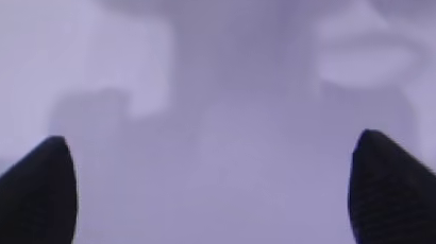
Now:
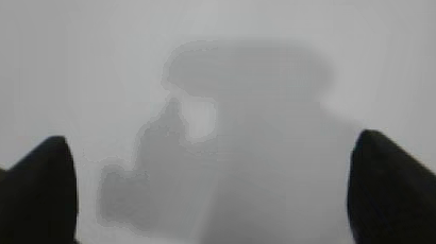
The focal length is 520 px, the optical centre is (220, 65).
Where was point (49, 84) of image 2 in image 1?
out of view
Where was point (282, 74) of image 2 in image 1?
out of view
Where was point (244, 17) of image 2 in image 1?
out of view
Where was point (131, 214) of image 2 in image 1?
out of view
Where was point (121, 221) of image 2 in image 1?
out of view
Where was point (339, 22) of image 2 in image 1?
out of view
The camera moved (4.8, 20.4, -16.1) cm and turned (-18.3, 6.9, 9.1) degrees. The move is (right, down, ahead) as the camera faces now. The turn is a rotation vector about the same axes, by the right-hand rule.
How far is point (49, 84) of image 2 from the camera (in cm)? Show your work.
In image 1: out of view, so can't triangulate
Estimated depth ~ 25.9 cm
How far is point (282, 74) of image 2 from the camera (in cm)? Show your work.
In image 1: out of view, so can't triangulate
Estimated depth ~ 25.5 cm
